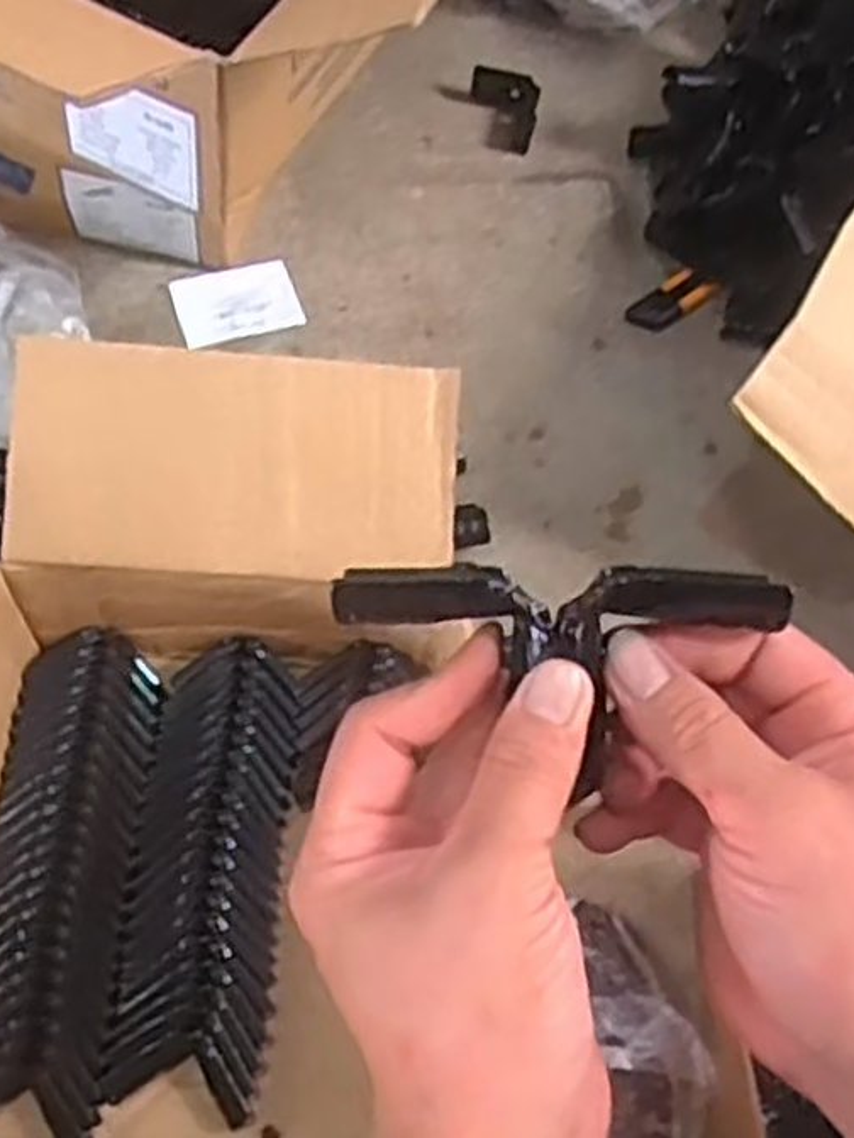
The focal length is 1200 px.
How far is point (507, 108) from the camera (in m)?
1.077
